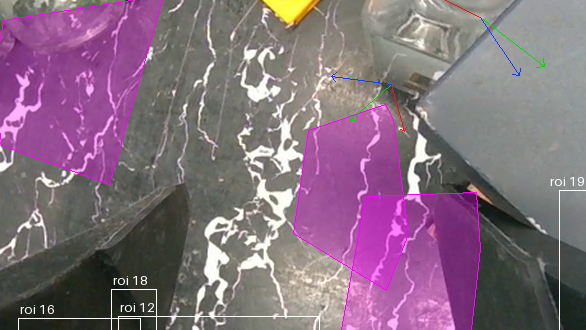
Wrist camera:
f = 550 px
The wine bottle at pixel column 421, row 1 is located 10.3 cm from the end effector's fingertips.
